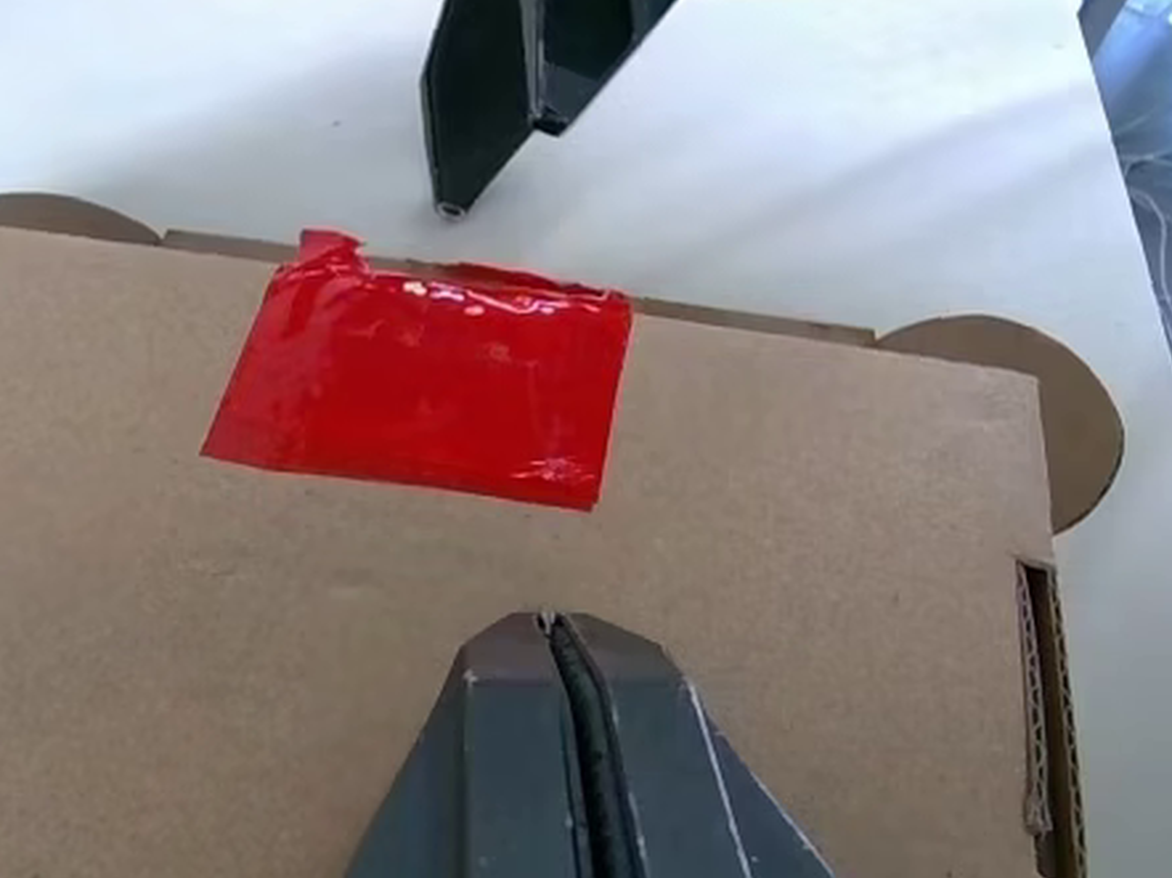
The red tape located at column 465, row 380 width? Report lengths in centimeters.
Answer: I'd put it at 4.7 centimeters.
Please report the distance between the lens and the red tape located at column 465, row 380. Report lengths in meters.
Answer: Maybe 0.126 meters.
